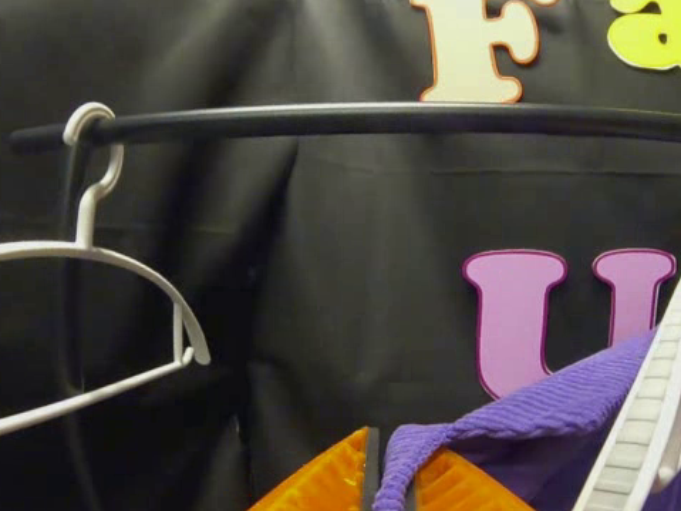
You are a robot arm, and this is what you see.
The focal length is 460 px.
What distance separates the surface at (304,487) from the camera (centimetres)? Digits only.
10.6

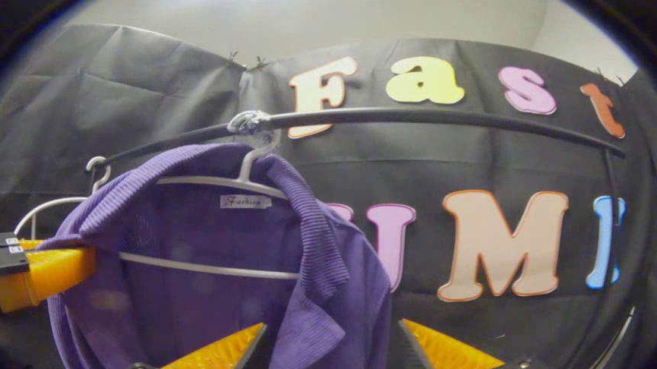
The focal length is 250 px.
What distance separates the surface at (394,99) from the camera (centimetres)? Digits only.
72.1

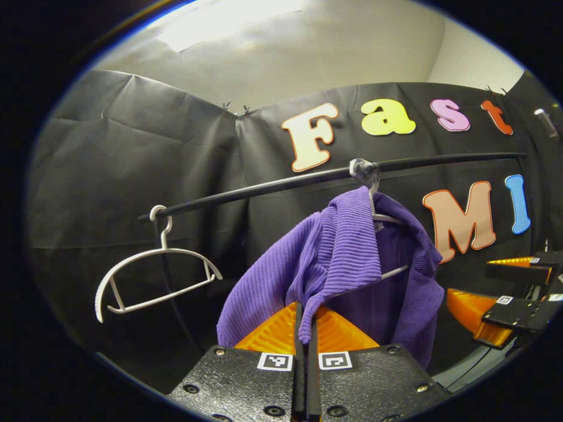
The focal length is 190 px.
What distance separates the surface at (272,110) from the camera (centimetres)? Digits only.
89.4

